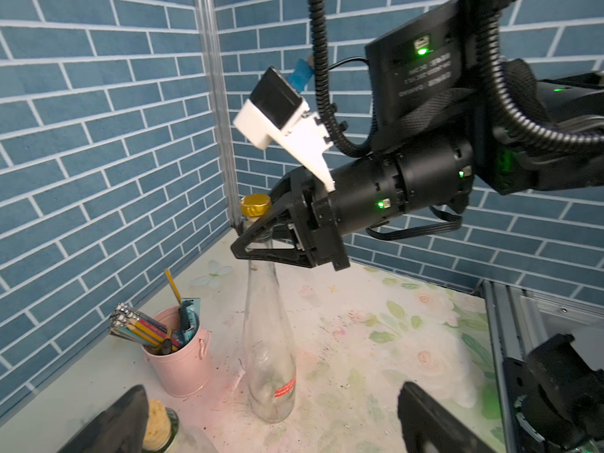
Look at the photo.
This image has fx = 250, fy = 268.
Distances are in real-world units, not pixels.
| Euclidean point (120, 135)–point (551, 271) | 937 mm |
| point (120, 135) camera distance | 485 mm |
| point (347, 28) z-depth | 535 mm |
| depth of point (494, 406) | 435 mm |
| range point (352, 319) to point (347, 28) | 554 mm |
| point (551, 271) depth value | 599 mm |
